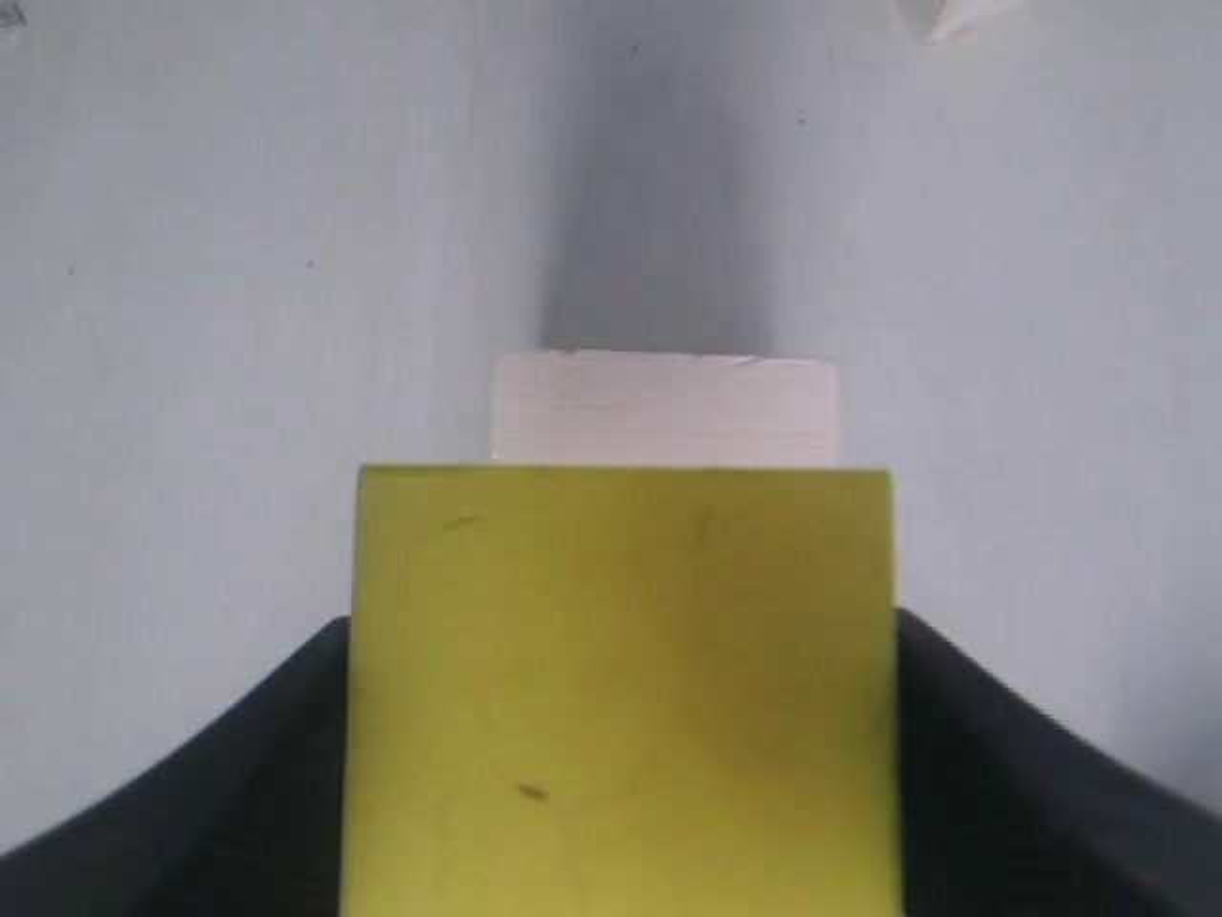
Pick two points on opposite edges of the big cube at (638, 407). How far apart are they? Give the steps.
True size: about 8.2 cm
Edge pixels: (491, 406), (838, 410)
Size in the image = sqrt((838 - 491)^2 + (410 - 406)^2) = 347 px
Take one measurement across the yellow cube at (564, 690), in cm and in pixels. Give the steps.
True size: about 5.7 cm
Edge pixels: (350, 690), (894, 690)
Size in the image = 894 - 350 = 544 px
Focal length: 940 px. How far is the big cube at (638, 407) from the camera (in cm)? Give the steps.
Depth = focal length * true size / size in the image = 940 * 8.2 / 347 = 22.2 cm
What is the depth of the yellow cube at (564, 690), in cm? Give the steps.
Depth = focal length * true size / size in the image = 940 * 5.7 / 544 = 9.8 cm
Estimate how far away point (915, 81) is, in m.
0.321
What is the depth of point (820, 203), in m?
0.313
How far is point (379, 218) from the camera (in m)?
0.314
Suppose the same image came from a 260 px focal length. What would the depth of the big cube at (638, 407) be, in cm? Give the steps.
Depth = focal length * true size / size in the image = 260 * 8.2 / 347 = 6.1 cm
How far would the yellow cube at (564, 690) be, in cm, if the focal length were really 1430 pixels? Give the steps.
Depth = focal length * true size / size in the image = 1430 * 5.7 / 544 = 15.0 cm
